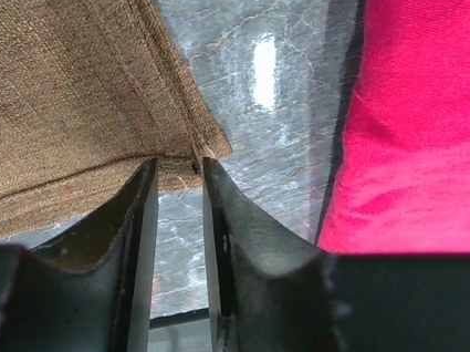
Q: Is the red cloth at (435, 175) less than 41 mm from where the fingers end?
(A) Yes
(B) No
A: (B)
